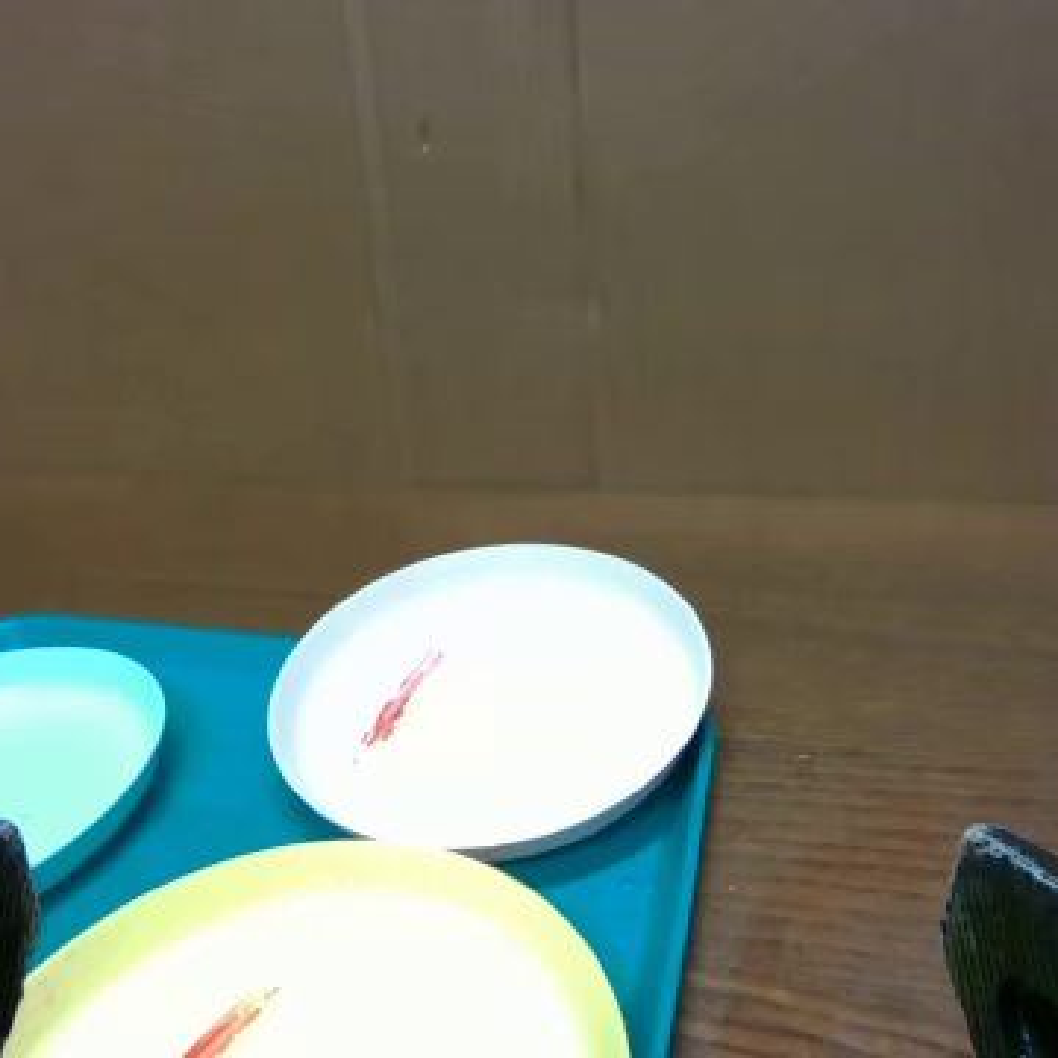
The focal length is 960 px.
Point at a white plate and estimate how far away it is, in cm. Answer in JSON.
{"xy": [489, 695], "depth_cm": 42.3}
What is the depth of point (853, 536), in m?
0.547
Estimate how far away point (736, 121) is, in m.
0.537
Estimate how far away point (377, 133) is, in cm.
60.7
